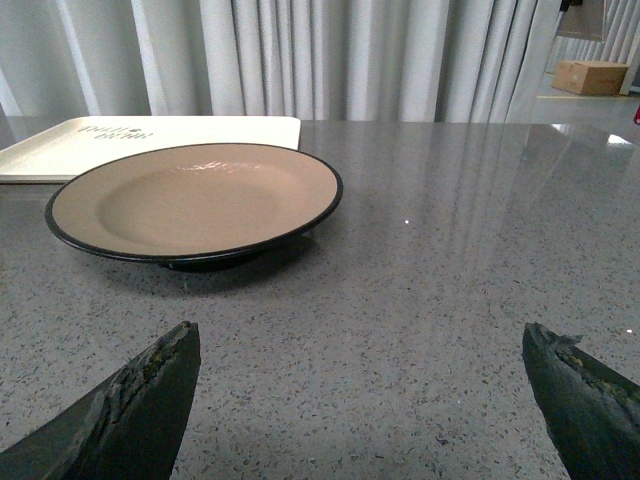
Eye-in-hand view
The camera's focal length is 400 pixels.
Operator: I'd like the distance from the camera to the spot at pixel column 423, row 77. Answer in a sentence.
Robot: The camera sees the spot at pixel column 423, row 77 at a depth of 26.7 in.
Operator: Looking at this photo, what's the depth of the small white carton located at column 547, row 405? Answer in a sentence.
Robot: This image doesn't seem to have a small white carton in it.
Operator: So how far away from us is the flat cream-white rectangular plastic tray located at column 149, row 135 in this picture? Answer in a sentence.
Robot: From the viewpoint of this photo, the flat cream-white rectangular plastic tray located at column 149, row 135 is 23.8 in away.
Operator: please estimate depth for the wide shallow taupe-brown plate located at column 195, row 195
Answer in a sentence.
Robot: From the viewpoint of this photo, the wide shallow taupe-brown plate located at column 195, row 195 is 14.7 in away.
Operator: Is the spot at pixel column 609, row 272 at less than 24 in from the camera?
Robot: Yes
